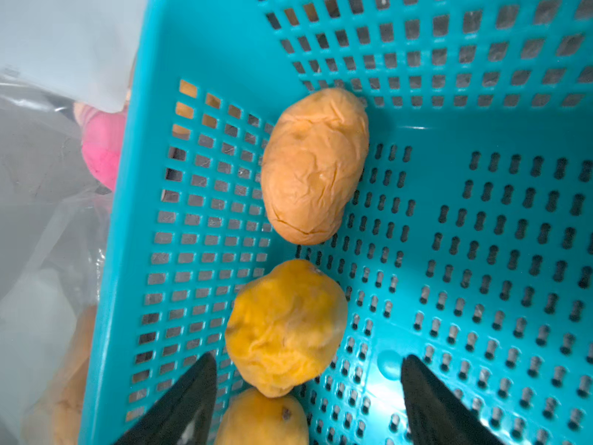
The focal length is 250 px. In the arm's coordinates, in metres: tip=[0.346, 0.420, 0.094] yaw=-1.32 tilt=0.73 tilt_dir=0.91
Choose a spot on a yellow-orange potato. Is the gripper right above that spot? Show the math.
Yellow-orange potato: at (285, 327)
Where the gripper would land: (370, 318)
Offset right in the picture ≈ -0.029 m
Offset up in the picture ≈ 0.004 m
Picture right, in the arm's axes = (cos(yaw), sin(yaw)) = (cos(-1.32), sin(-1.32)) = (0.248, -0.969)
Picture up, in the arm's axes = (-sin(yaw), cos(yaw)) = (0.969, 0.248)
Move = offset right · picture right + offset up · picture up = -0.029 · (0.248, -0.969) + 0.004 · (0.969, 0.248) = (-0.003, 0.029) m
Goal = tip + move = (0.346, 0.420) + (-0.003, 0.029) = (0.343, 0.449) m
Length of the move = √((-0.003)² + 0.029²) = 0.029 m
Lined up (within 0.02 m)? 0.029 ≥ 0.02, so no
